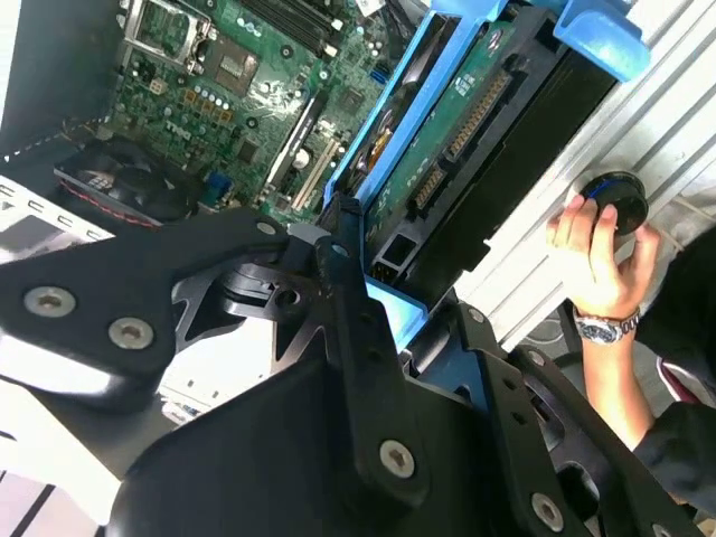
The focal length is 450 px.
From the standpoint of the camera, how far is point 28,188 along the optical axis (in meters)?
0.32

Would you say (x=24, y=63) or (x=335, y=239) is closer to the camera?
(x=335, y=239)

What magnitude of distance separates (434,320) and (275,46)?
0.36m

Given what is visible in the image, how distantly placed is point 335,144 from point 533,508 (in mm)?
396

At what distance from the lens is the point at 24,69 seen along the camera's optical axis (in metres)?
0.30

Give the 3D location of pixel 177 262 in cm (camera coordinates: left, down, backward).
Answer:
(3.4, -0.1, -8.5)

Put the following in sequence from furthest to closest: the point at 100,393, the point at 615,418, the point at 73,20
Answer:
the point at 615,418, the point at 73,20, the point at 100,393

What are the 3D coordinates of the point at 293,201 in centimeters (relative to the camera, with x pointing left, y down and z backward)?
(6.5, -6.7, -46.3)

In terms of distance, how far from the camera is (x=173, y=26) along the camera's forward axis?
1.274 ft

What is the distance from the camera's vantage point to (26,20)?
0.28 m

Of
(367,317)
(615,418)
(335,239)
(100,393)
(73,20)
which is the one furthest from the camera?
(615,418)

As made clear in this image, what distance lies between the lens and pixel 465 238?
0.12 metres

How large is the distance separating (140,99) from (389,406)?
1.494ft

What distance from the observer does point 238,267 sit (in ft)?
0.33

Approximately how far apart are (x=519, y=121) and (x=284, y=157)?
293mm

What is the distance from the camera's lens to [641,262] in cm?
44.9

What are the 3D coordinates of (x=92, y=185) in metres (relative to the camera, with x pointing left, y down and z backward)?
(0.200, -0.062, -0.333)

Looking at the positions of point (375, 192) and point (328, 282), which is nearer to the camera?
point (328, 282)

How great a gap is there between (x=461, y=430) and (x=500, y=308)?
49.7 cm

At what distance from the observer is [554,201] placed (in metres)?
0.48

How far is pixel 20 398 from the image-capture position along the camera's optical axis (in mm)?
61

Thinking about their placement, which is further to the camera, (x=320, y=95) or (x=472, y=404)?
(x=320, y=95)

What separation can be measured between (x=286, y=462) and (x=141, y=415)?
2.3cm
